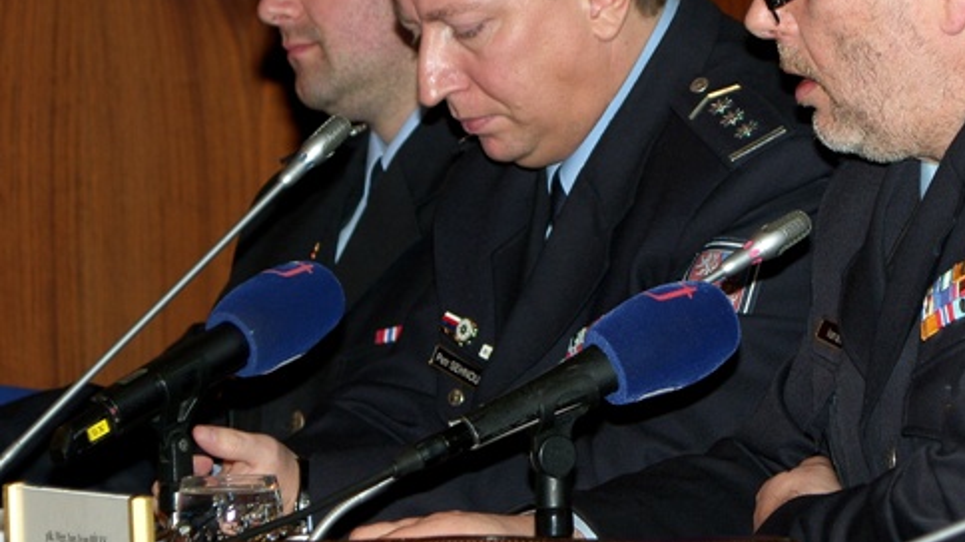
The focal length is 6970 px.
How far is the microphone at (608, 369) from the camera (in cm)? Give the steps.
Opposite edges: (314, 540), (690, 281)
True size across the line of sight ≈ 29.1 cm
Size in pixels = √((690 - 314)² + (540 - 281)²) = 457 px
Depth = focal length · true size / size in pixels = 6970 · 29.1 / 457 = 443.8 cm
